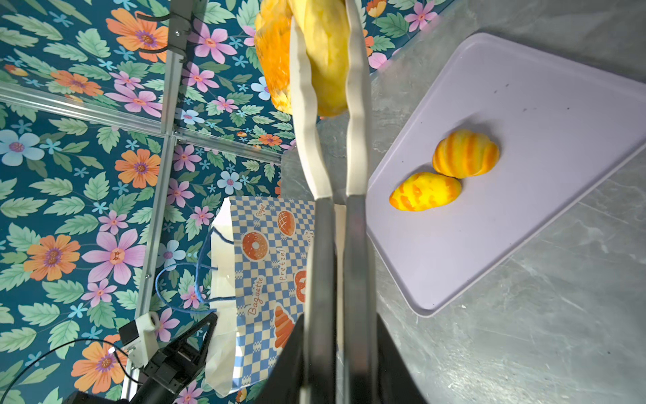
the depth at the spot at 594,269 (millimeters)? Maybe 245 millimeters.
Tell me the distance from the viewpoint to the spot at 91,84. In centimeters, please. 57 centimeters, roughly.
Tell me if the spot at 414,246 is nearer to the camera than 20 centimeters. Nope
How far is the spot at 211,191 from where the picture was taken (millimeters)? The camera is 831 millimeters from the spot at 211,191.
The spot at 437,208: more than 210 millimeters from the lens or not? Yep
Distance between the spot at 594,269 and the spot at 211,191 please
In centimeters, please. That's roughly 95 centimeters.
